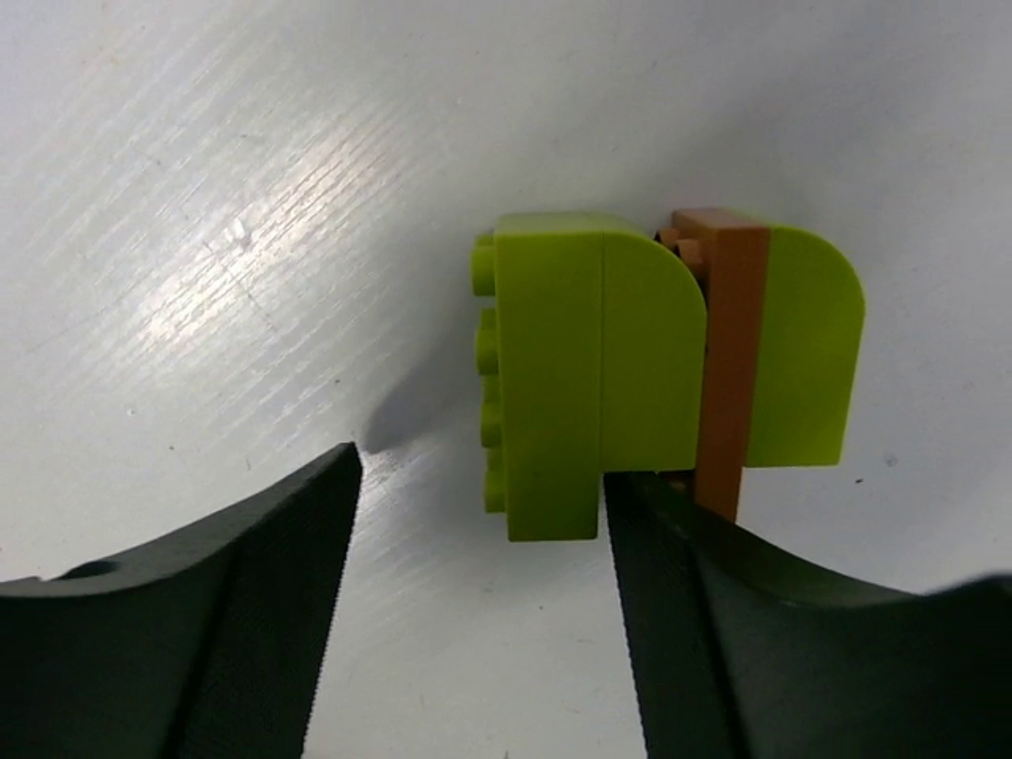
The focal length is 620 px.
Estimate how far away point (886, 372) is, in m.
0.144
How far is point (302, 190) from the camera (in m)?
0.132
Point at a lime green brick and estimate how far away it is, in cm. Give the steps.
Position in the image: (813, 312)
Endpoints: (796, 466), (821, 239)
Apparent size = √((821 − 796)² + (466 − 239)²) = 228 px
Actual size ≈ 4.2 cm
Depth = focal length × actual size ÷ apparent size = 620 × 4.2 ÷ 228 = 11.4 cm
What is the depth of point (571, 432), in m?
0.113
